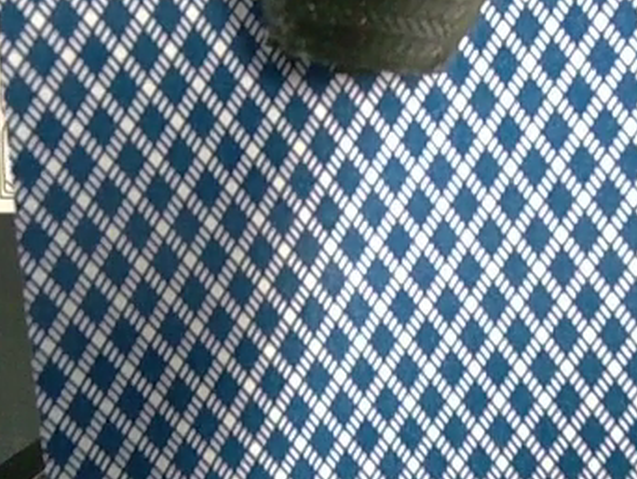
pixel (276,81) to pixel (103,377) straight line (cm): 3.1
line length pixel (129,394) to pixel (319,239) (cm): 2.2
distance from camera to pixel (319,239) (cm): 6.5
pixel (103,377) observed depth (cm): 6.8
